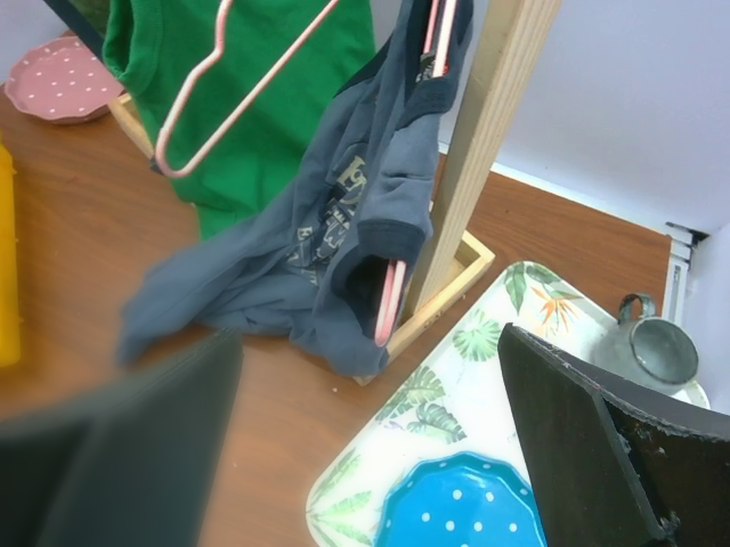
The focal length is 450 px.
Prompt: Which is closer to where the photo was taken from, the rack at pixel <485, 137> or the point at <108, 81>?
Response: The rack at pixel <485, 137>

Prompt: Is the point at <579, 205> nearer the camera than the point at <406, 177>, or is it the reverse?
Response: The point at <406, 177>

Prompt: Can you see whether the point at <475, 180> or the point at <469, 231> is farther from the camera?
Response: The point at <469, 231>

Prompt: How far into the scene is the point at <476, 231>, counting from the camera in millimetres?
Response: Roughly 663mm

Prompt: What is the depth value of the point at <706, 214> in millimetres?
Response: Roughly 666mm

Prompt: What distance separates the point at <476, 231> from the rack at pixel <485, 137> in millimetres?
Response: Roughly 373mm

